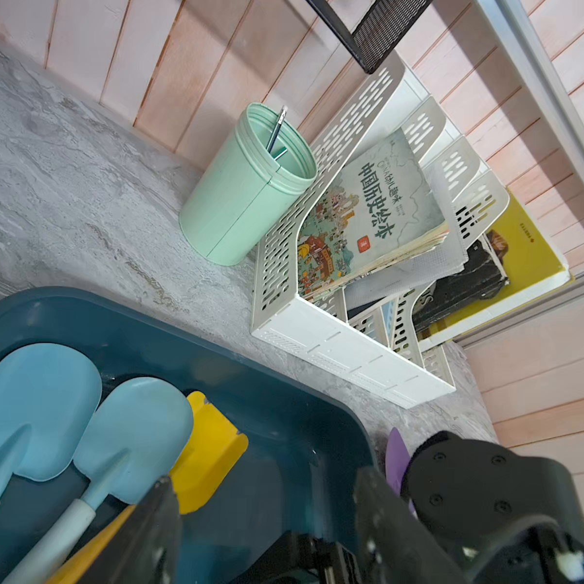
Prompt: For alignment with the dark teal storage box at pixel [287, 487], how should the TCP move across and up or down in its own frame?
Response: The gripper should go 2.0 centimetres right and 22.1 centimetres down.

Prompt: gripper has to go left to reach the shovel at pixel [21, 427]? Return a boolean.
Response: true

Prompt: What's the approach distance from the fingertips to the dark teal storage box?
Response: Something like 15.3 centimetres.

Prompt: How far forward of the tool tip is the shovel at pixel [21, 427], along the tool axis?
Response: 9.7 centimetres ahead.

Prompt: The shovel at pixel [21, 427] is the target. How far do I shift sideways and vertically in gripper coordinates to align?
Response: To center the shovel at pixel [21, 427] on the tool axis, the gripper moves 16.5 centimetres left and 8.2 centimetres down.

